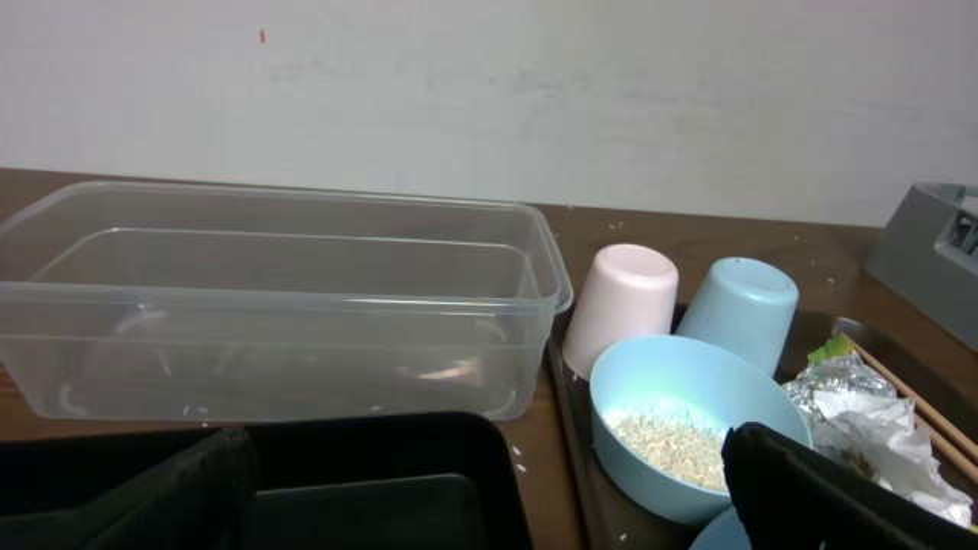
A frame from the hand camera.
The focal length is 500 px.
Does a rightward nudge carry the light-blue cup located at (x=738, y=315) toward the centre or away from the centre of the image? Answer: away from the centre
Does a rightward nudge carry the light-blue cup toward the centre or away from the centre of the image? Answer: away from the centre
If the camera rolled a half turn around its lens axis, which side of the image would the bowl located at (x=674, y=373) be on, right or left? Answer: left
